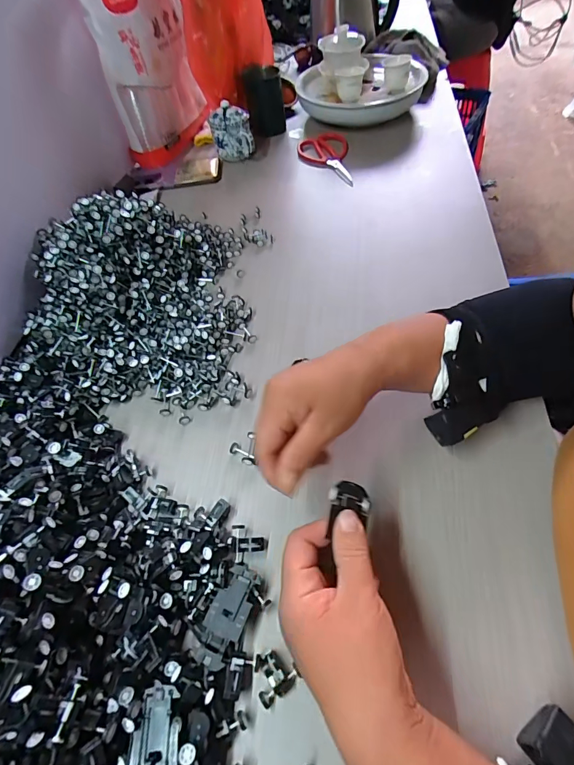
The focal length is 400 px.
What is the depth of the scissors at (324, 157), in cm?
71.9
